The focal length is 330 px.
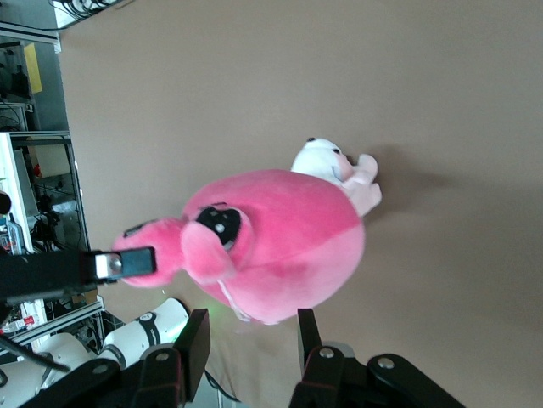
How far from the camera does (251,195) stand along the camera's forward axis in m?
0.283

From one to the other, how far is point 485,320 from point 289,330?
1.434 feet

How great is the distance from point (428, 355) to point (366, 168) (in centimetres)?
36.7

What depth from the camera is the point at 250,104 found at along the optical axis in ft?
2.467

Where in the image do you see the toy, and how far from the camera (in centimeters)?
[280, 238], 26.7 centimeters

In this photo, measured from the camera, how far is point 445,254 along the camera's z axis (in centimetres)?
55.4

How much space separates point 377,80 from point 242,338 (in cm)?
76.0

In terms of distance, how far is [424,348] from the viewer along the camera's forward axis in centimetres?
60.9

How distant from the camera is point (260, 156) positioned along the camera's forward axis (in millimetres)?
762

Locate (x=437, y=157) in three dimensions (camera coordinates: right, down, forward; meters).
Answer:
(0.266, -0.077, 0.531)

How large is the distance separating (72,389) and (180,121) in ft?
2.942

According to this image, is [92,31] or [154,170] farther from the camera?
[92,31]

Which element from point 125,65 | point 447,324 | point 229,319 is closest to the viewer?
point 447,324

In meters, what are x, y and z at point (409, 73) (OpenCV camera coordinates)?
(0.221, -0.215, 0.532)

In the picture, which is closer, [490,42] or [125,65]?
[490,42]

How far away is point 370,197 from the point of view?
22.90 inches

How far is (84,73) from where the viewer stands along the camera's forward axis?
1.226m

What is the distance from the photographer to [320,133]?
25.77 inches
